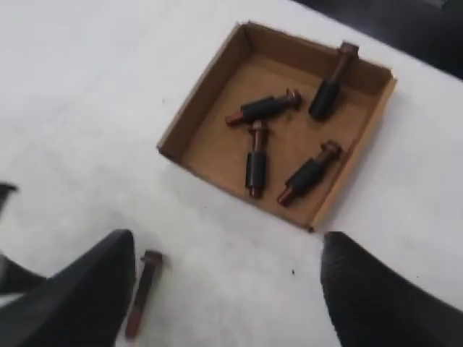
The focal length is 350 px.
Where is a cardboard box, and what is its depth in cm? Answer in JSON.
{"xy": [261, 61], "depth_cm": 37.3}
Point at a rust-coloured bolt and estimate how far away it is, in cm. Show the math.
Position in the image: (311, 173)
Opposite edges: (281, 204), (338, 144)
Size in pixels = √((338 − 281)² + (204 − 144)²) = 83 px
True size ≈ 7.5 cm
Distance = focal length × true size / size in pixels = 350 × 7.5 / 83 = 31.6 cm
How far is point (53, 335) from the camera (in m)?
0.07
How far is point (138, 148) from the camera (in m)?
0.36
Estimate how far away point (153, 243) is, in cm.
32.7
